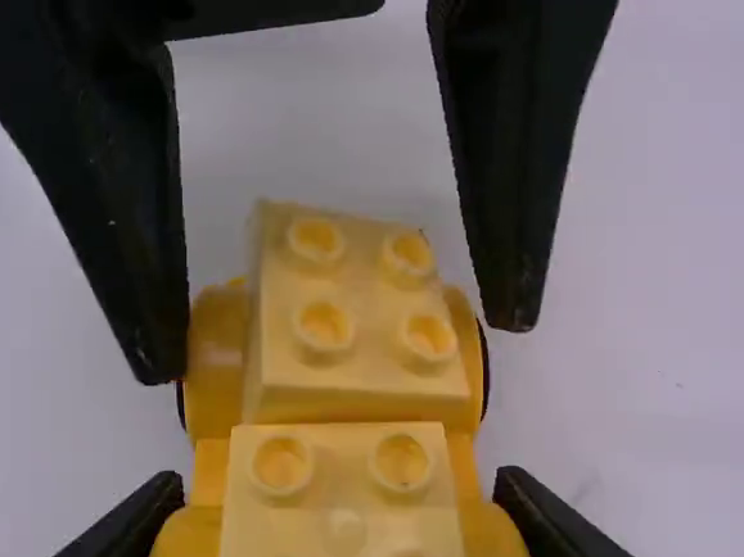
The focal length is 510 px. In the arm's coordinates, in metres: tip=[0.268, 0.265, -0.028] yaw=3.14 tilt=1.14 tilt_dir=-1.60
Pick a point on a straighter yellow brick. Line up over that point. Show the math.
Straighter yellow brick: at (342, 515)
Going straight down, the gripper lands at: (344, 498)
Gap right in the image ≈ -0.001 m
Gap up in the image ≈ -0.012 m
Image right, in the arm's axes = (cos(yaw), sin(yaw)) = (cos(3.14), sin(3.14)) = (-1.000, 0.002)
Image up, in the arm's axes = (-sin(yaw), cos(yaw)) = (-0.002, -1.000)
Move = gap right × image right + gap up × image up = -0.001 × (-1.000, 0.002) + (-0.012) × (-0.002, -1.000) = (0.001, 0.012) m
Target = tip + move = (0.268, 0.265) + (0.001, 0.012) = (0.269, 0.277) m
Distance to move = √(0.001² + 0.012²) = 0.012 m
Already lined up (within 0.02 m)? 0.012 < 0.02, so yes
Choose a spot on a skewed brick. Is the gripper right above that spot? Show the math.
Skewed brick: at (352, 309)
Going straight down, the gripper lands at: (344, 498)
Gap right in the image ≈ 0.000 m
Gap up in the image ≈ 0.017 m
Image right, in the arm's axes = (cos(yaw), sin(yaw)) = (cos(3.14), sin(3.14)) = (-1.000, 0.002)
Image up, in the arm's axes = (-sin(yaw), cos(yaw)) = (-0.002, -1.000)
Move = gap right × image right + gap up × image up = 0.000 × (-1.000, 0.002) + 0.017 × (-0.002, -1.000) = (0.000, -0.017) m
Target = tip + move = (0.268, 0.265) + (0.000, -0.017) = (0.268, 0.248) m
Distance to move = √(0.000² + (-0.017)²) = 0.017 m
Lined up (within 0.02 m)? 0.017 < 0.02, so yes
